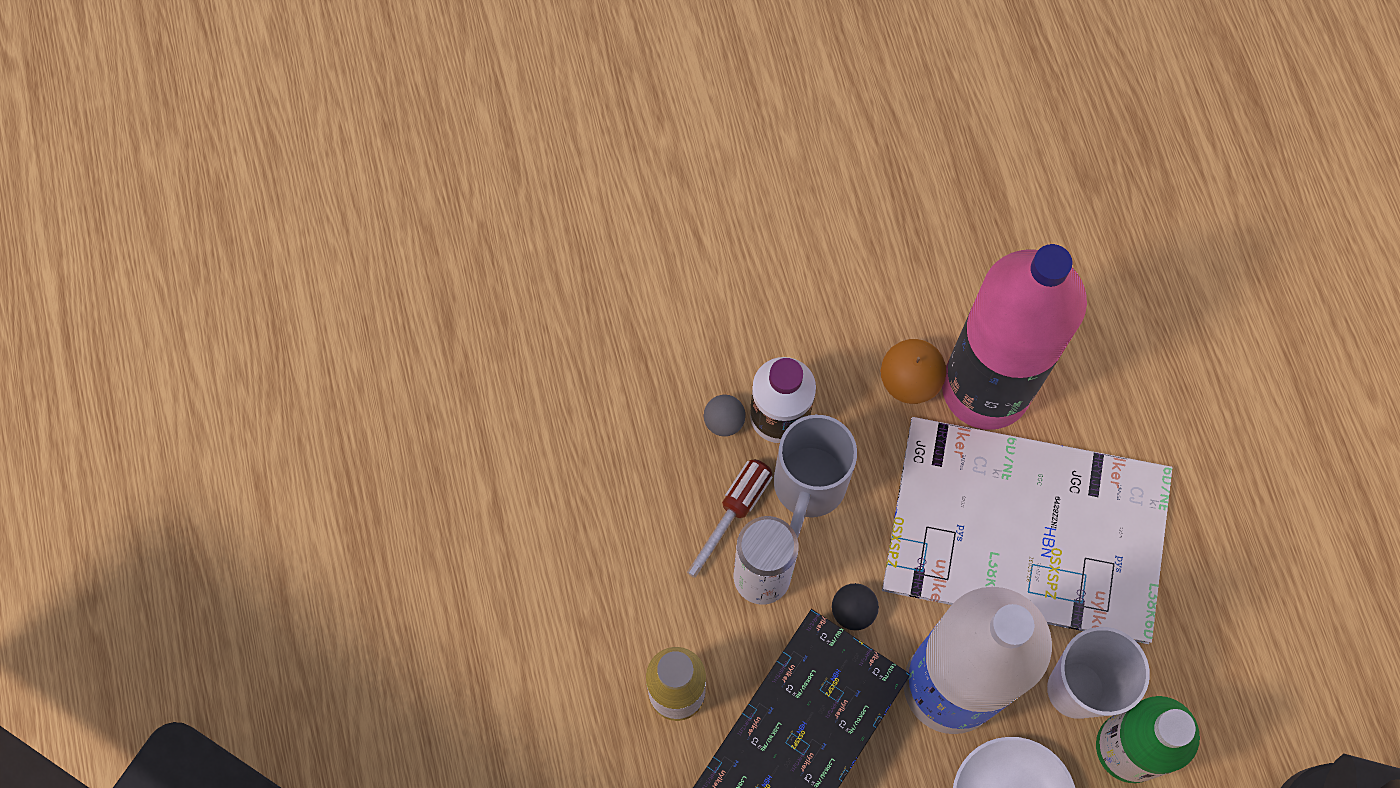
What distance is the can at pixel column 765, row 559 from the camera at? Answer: 1.41 m
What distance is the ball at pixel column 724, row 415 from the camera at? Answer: 1.55 m
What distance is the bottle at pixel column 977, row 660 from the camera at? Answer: 1.25 m
